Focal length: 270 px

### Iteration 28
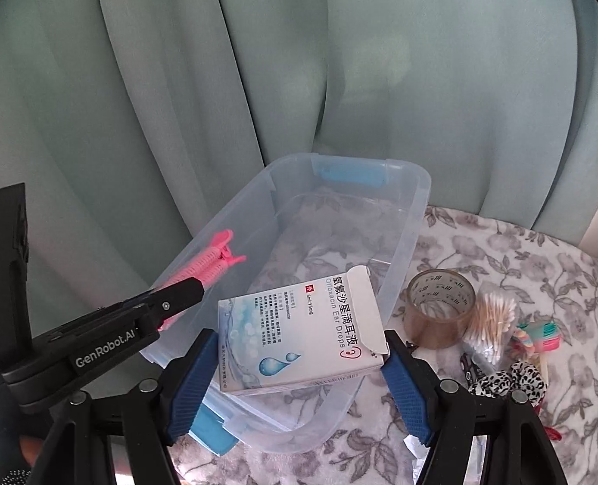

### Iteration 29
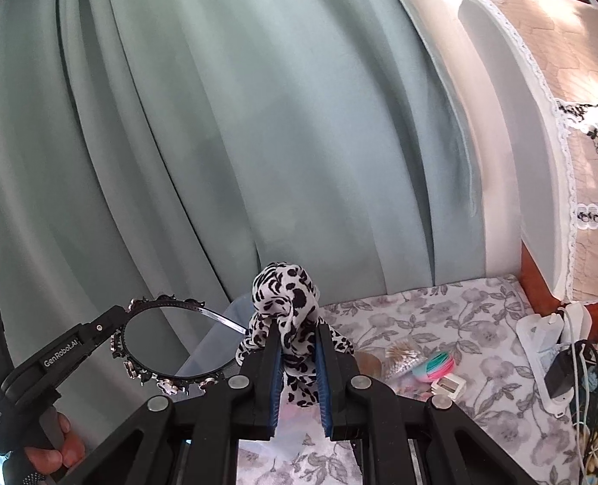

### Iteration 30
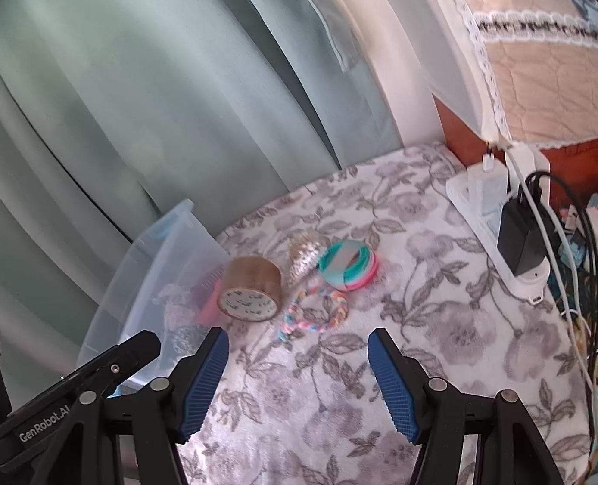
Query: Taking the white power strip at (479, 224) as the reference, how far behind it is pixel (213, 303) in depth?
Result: 142 millimeters
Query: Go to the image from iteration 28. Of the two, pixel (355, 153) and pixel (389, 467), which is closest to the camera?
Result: pixel (389, 467)
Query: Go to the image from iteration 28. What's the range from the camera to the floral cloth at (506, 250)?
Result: 329 millimeters
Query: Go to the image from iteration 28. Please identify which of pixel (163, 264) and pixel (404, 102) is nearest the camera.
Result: pixel (404, 102)
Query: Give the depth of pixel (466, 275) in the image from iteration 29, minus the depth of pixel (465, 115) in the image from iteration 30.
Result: 250 millimeters
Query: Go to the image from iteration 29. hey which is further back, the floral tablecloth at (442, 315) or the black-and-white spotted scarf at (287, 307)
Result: the floral tablecloth
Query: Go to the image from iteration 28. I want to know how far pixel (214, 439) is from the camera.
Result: 142 millimeters
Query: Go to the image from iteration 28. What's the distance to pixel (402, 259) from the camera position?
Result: 184 millimeters
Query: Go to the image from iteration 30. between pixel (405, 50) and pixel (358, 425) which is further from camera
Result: pixel (405, 50)
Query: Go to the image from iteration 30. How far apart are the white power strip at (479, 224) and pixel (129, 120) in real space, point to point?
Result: 546 millimeters
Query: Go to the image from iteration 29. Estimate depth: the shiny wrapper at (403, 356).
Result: 377 millimeters
